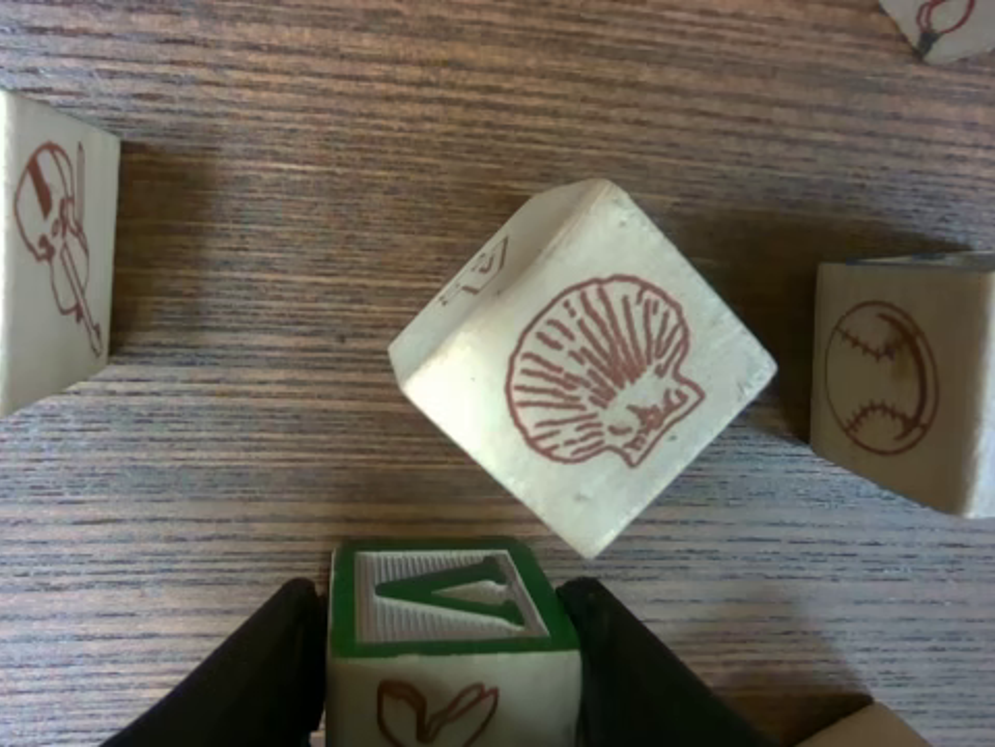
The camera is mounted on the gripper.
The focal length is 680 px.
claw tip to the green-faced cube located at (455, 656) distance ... 2 cm.
